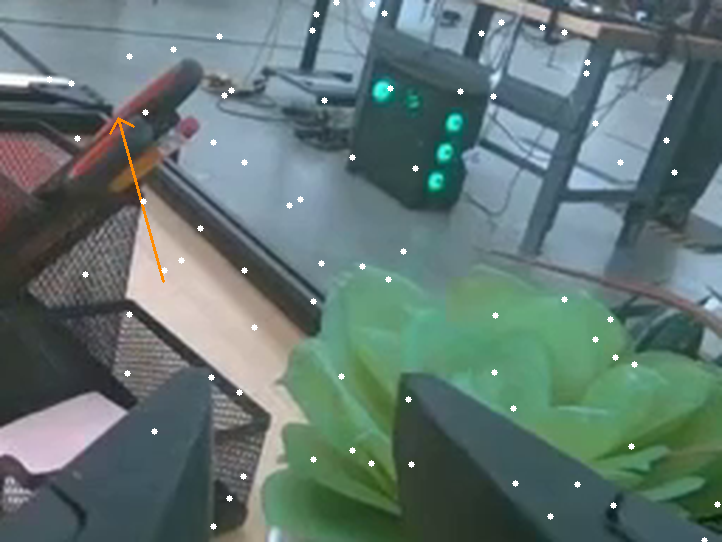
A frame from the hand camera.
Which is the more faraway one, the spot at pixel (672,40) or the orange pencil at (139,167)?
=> the spot at pixel (672,40)
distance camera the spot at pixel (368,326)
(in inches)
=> 7.7 in
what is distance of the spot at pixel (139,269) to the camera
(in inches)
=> 21.9 in
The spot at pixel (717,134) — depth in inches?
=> 152.8 in
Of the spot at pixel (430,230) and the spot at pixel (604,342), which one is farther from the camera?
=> the spot at pixel (430,230)
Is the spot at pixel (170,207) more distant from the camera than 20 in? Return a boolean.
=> true
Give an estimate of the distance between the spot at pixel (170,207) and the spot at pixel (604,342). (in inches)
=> 20.5 in
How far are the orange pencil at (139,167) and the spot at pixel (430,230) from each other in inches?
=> 121.0 in
